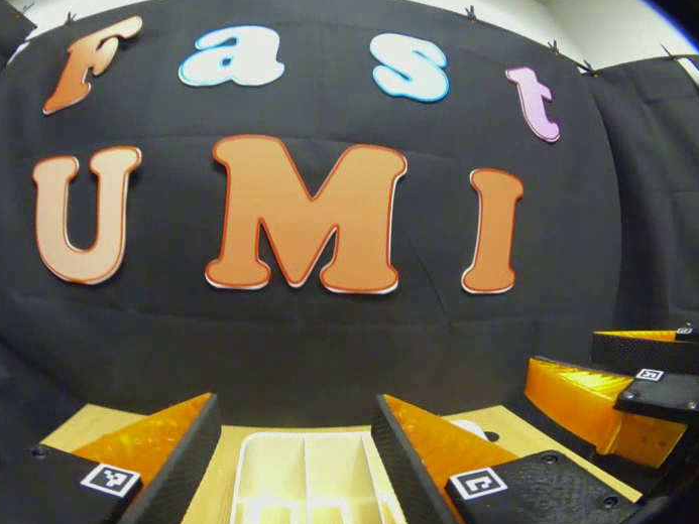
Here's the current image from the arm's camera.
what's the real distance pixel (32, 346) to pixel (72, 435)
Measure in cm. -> 28.7
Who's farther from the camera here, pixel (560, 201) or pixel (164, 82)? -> pixel (560, 201)
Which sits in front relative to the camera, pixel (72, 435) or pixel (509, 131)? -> pixel (72, 435)
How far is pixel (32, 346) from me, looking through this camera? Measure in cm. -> 48.6
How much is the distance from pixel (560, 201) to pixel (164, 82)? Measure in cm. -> 108.2
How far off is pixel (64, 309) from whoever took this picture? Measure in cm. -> 51.3
